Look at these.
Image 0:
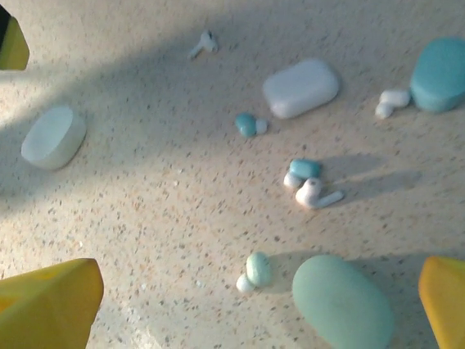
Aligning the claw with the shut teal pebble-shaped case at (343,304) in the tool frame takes 47 mm to the right and 80 mm down.
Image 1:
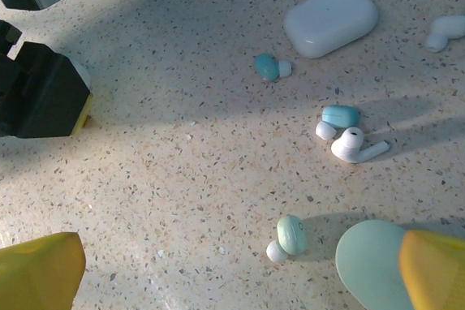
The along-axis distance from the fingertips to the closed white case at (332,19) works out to 155 mm.
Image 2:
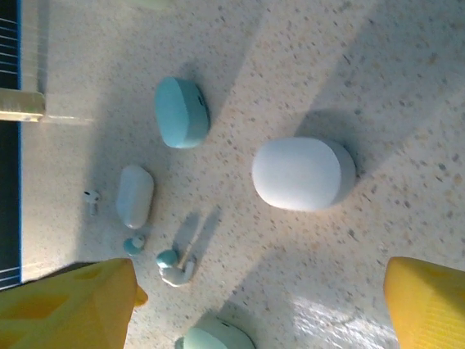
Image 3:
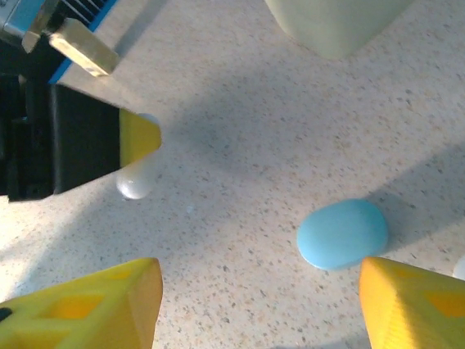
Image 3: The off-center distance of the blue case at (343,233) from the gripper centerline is 55 mm to the right.
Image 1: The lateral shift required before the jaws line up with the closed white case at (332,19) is 62 mm to the right.
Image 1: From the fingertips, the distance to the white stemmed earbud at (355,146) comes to 113 mm.
